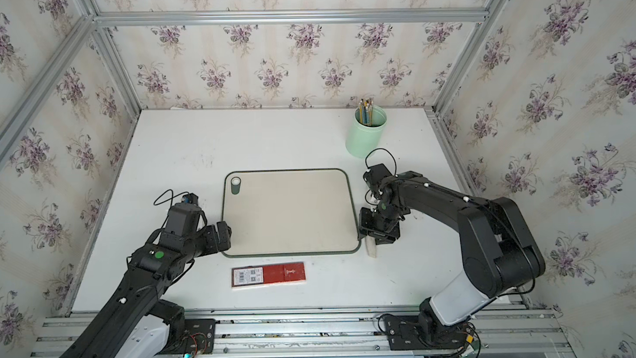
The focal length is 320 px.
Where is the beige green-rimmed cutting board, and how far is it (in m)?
(284, 212), 0.945 m
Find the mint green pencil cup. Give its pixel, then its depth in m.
(366, 131), 0.988 m
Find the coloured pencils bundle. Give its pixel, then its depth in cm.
(365, 107), 99.5 cm
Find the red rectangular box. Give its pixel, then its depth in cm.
(279, 273), 82.6 cm
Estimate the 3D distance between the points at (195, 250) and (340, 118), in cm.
74.5
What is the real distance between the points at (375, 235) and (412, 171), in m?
0.21
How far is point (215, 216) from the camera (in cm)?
94.0
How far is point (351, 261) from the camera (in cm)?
86.8
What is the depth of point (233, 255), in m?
0.85
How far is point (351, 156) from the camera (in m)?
1.09
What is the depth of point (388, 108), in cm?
125.6
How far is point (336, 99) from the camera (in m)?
1.25
